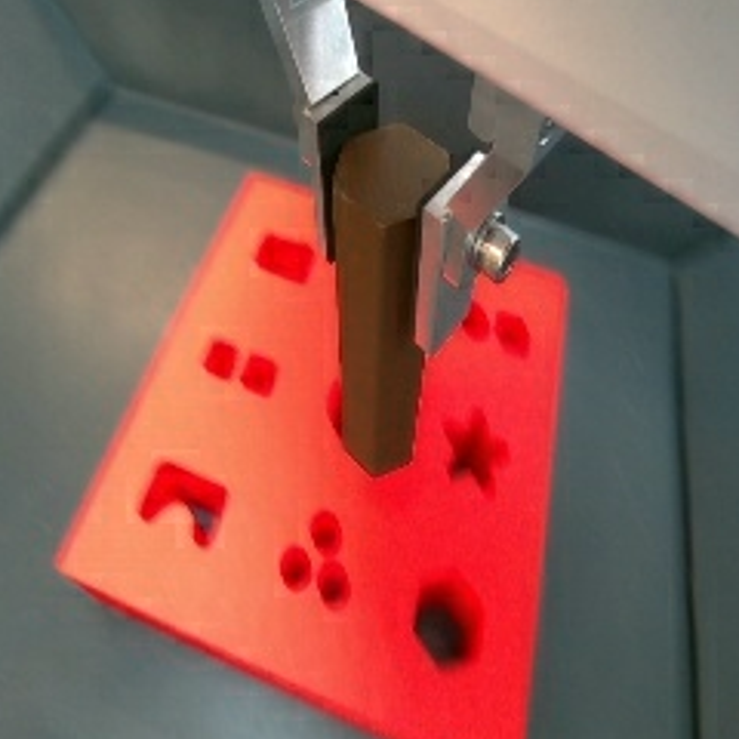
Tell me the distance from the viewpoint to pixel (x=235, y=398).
I'd estimate 27.4 cm.
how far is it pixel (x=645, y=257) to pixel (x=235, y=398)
Somewhere around 34.4 cm.
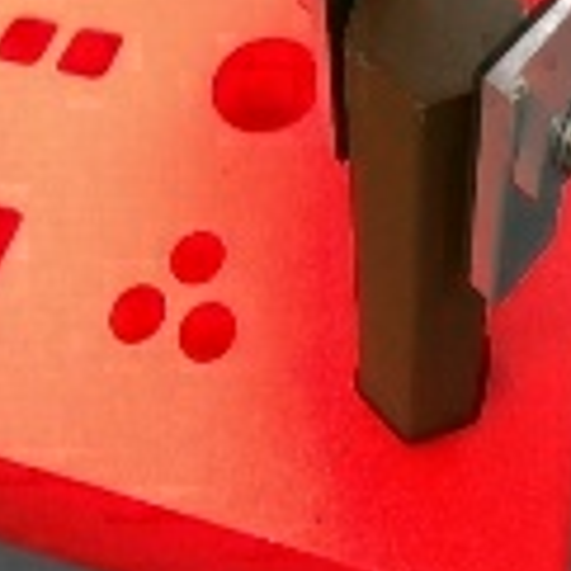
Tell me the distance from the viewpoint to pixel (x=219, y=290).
I'd estimate 20.4 cm.
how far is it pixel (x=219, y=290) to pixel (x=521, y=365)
Somewhere around 8.2 cm.
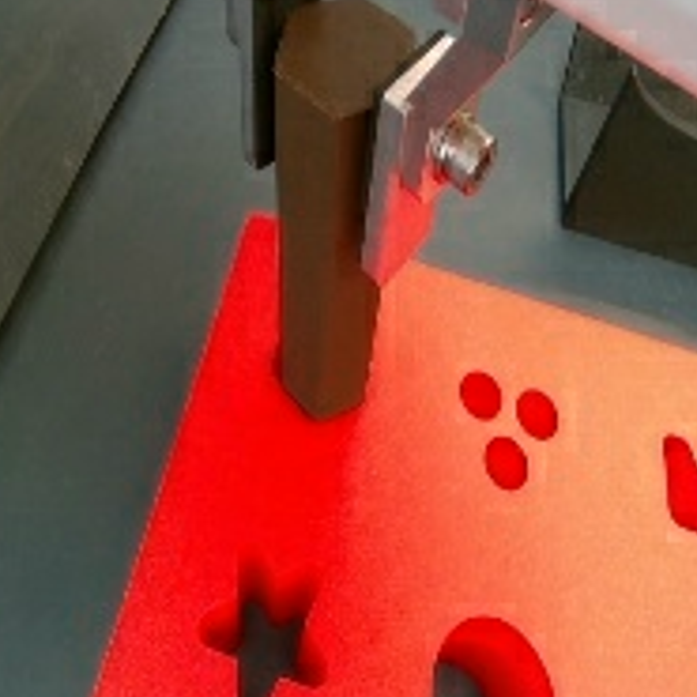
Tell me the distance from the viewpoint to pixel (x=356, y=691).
I'd estimate 17.0 cm.
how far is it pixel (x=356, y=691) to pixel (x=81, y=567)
Somewhere around 11.5 cm.
